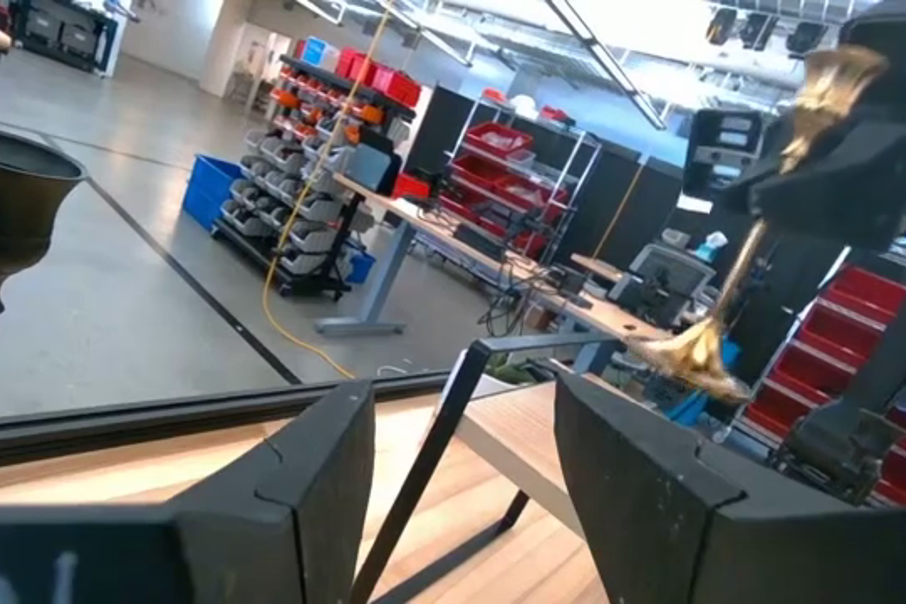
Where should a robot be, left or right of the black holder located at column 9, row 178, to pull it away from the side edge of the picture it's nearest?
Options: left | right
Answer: right
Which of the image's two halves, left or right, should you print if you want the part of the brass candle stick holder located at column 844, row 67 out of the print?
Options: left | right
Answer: left
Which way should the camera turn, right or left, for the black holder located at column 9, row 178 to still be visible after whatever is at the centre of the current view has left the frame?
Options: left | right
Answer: left
